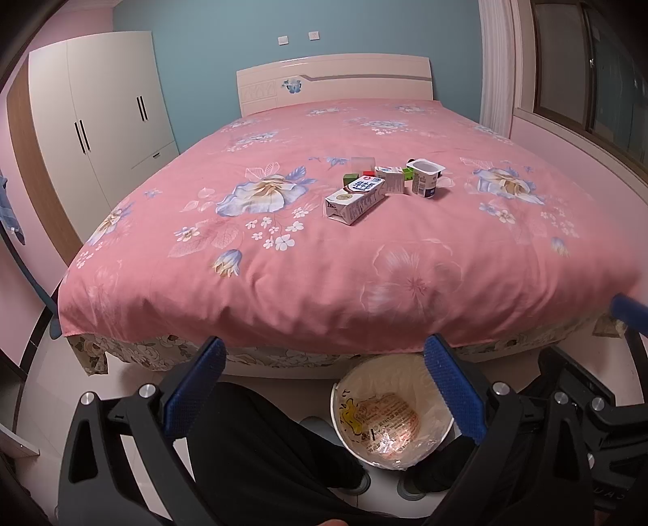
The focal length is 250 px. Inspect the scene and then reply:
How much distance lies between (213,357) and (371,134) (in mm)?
930

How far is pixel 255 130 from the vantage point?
118.9cm

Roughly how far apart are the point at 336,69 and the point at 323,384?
7.513 feet

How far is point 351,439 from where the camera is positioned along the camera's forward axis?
44.8cm

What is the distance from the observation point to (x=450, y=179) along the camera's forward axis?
49.1 centimetres

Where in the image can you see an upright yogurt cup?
[424,177]

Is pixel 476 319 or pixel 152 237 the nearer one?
pixel 476 319

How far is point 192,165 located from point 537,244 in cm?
109.1

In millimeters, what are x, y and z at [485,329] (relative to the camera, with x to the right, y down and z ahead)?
(263, 99, 342)

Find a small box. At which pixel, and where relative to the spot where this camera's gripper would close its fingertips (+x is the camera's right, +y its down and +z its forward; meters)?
[395, 182], offset (0.130, -0.199, 0.307)

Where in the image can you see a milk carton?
[355, 199]

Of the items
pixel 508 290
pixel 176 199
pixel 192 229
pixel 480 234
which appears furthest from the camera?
pixel 176 199

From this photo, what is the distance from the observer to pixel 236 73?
1632mm

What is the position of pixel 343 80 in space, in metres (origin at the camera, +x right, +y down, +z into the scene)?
(0.143, -1.652, 1.705)

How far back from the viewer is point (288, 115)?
4.885 ft

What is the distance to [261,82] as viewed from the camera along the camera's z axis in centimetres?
170.2

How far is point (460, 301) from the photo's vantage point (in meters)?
0.325

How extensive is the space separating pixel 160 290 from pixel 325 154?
564 mm

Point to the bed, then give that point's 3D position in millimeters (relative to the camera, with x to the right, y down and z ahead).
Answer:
(365, 291), at (51, 30, 331)

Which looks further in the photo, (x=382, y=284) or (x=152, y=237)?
(x=152, y=237)

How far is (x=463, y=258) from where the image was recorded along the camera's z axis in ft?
1.064
